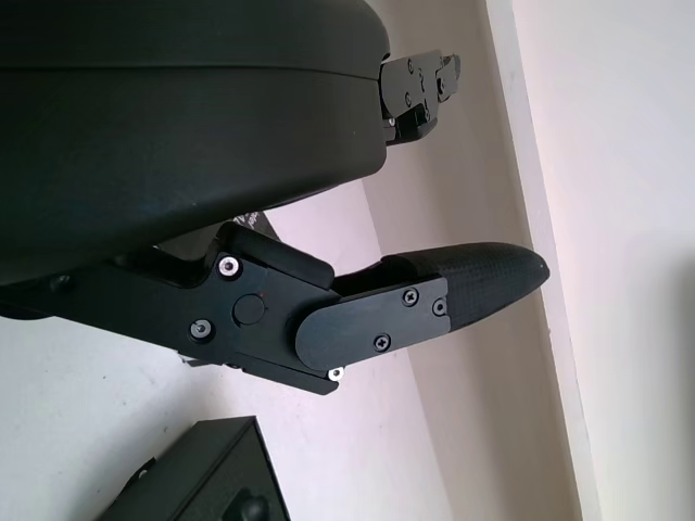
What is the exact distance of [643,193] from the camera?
30.4cm

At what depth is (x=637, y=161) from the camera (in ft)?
0.973

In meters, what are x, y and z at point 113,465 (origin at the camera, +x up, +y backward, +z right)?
(-0.058, -0.117, -0.065)

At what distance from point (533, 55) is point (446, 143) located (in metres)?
0.084

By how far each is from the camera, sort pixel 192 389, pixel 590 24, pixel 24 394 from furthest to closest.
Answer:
pixel 590 24, pixel 192 389, pixel 24 394

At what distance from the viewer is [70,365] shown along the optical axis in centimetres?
10.9

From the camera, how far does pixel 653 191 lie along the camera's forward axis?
0.301m

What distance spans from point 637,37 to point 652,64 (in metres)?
0.020

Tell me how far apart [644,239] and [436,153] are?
17.3 cm

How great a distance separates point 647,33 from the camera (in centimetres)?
26.8

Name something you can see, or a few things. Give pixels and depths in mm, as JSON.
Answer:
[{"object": "box", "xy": [205, 478], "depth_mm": 114}]

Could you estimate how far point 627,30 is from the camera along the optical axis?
27.0cm

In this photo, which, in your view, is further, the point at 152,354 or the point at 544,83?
the point at 544,83

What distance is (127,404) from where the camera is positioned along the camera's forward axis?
12.3 cm

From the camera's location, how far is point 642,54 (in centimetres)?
27.3

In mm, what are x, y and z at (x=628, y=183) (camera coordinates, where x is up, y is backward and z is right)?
(52, -304, 203)

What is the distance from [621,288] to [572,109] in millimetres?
147

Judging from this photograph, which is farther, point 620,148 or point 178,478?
point 620,148
